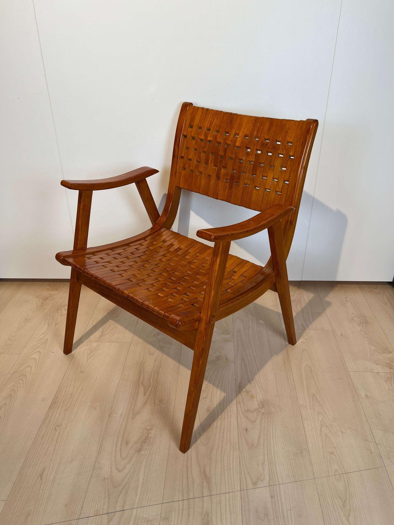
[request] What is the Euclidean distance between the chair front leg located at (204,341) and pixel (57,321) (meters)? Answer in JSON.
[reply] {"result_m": 0.78}
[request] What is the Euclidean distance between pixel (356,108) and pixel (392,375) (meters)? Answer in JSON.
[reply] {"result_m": 0.88}
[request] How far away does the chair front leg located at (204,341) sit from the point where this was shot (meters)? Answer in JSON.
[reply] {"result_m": 1.48}
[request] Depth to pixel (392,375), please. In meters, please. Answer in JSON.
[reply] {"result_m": 1.81}
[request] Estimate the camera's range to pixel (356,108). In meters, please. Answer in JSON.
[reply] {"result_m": 1.95}
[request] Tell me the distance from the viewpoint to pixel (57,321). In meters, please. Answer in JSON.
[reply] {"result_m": 2.07}
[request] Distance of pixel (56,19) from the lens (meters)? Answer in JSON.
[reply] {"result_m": 1.85}
